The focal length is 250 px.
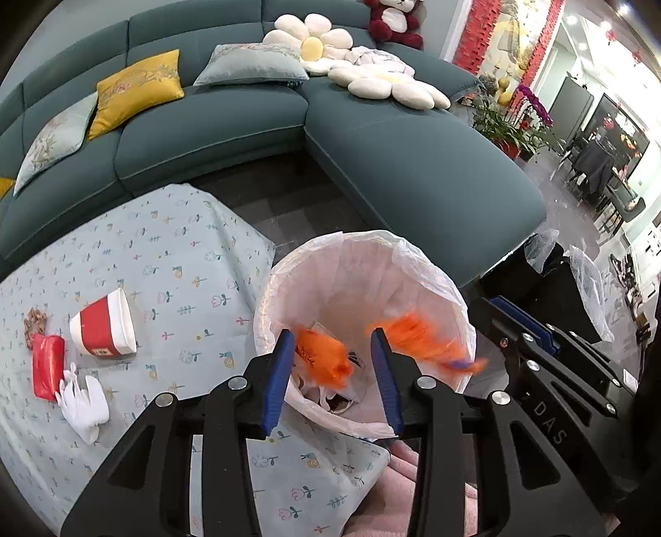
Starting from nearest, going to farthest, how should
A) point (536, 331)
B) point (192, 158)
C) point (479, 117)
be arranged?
point (536, 331)
point (192, 158)
point (479, 117)

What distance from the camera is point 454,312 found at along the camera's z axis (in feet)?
0.979

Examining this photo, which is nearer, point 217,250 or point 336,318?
point 217,250

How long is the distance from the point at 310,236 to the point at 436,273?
2.170 feet

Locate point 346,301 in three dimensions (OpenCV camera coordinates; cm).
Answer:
(2.6, 5.6, 43.8)

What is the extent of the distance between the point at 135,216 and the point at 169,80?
29.00 inches

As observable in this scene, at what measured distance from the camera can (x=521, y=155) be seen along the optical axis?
204.5 centimetres

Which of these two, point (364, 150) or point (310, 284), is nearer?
point (310, 284)

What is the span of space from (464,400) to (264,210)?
99.1cm

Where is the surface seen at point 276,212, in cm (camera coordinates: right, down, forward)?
(-21.6, -22.1, 97.4)

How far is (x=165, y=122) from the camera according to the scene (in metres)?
0.595

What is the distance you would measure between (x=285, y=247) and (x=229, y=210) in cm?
45.5

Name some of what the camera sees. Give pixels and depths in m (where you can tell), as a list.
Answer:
- lined bin (425, 264): 0.328 m
- orange wrapper (326, 359)
- paper cup (105, 324)

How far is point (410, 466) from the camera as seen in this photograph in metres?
0.292

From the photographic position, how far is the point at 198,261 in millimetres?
305

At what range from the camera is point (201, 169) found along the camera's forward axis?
0.763 metres

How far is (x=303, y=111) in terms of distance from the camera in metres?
0.784

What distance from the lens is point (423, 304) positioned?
348mm
